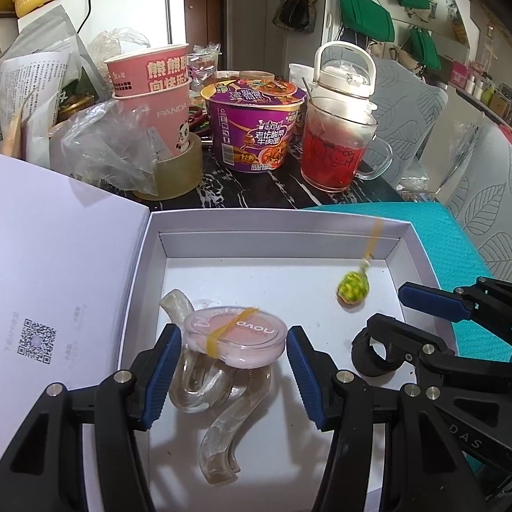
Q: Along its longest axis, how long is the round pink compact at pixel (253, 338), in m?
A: Approximately 0.048 meters
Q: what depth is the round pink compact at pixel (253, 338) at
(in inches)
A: Approximately 4.3 inches
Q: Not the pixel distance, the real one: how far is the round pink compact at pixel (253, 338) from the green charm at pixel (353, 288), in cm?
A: Approximately 10.8 centimeters
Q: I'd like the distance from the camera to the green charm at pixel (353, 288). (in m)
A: Approximately 0.172 meters
